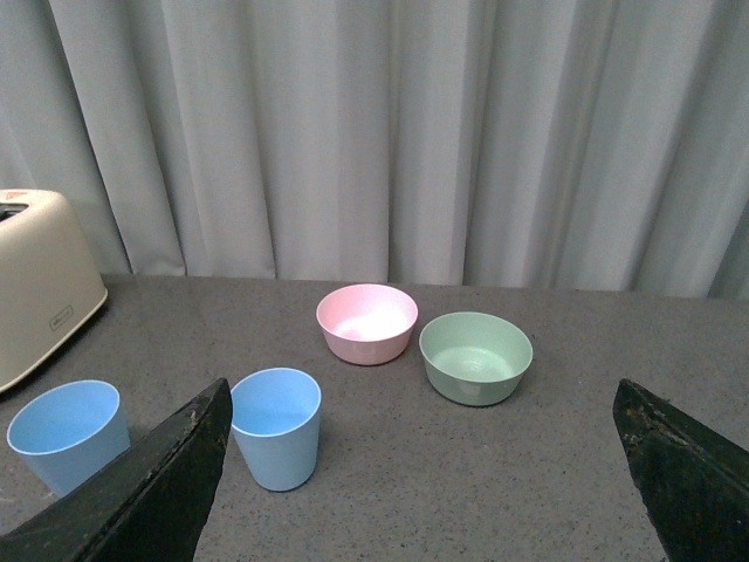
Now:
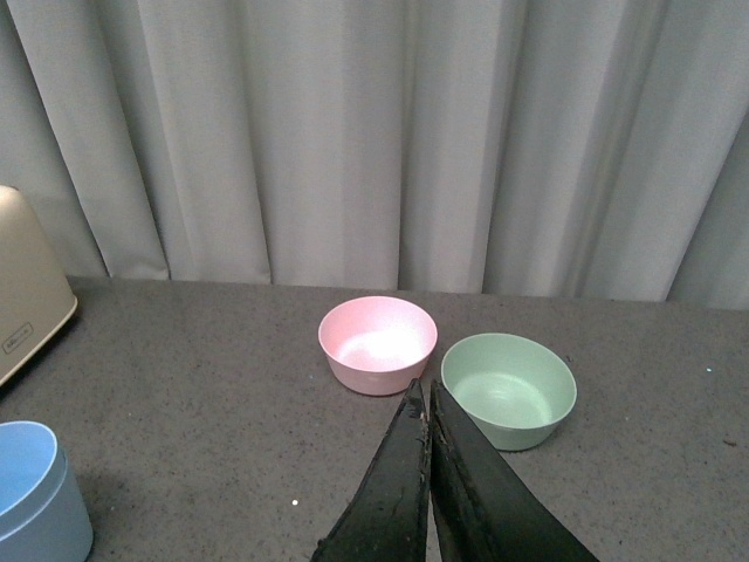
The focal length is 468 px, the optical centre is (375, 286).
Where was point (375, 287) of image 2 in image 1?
[367, 280]
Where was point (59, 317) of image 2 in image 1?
[92, 304]
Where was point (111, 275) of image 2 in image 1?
[135, 272]
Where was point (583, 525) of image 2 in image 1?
[534, 460]
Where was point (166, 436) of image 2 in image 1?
[187, 396]
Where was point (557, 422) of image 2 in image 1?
[516, 378]
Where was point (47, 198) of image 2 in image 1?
[83, 204]
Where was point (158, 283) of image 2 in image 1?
[176, 279]
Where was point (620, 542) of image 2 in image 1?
[563, 472]
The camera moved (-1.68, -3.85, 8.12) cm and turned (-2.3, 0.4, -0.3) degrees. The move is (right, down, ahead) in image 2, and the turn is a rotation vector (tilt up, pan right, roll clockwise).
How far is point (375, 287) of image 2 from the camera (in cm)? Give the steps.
Same point in image 1: (367, 280)
Lens distortion: small
Corrected for the turn = (367, 280) rotated by (2.3, -0.4, 0.3) degrees = (364, 261)
Parallax in y = 261 − 287 = -26 px
Pixels from centre = 261 − 286 = -25 px
Depth = (focal length × move down − pixels from centre × move ahead) ÷ parallax = (468 × (-3.85) − (-25) × 8.12) ÷ (-26) = (-1801.8 − (-203)) ÷ (-26) = -1598.8 ÷ (-26) = 61.5 cm
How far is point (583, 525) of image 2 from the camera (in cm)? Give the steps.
Same point in image 1: (534, 460)
Lens distortion: small
Corrected for the turn = (534, 460) rotated by (2.3, -0.4, 0.3) degrees = (527, 439)
Parallax in y = 439 − 525 = -86 px
Pixels from centre = 439 − 286 = 153 px
Depth = (focal length × move down − pixels from centre × move ahead) ÷ parallax = (468 × (-3.85) − 153 × 8.12) ÷ (-86) = (-1801.8 − 1242.36) ÷ (-86) = -3044.16 ÷ (-86) = 35.4 cm
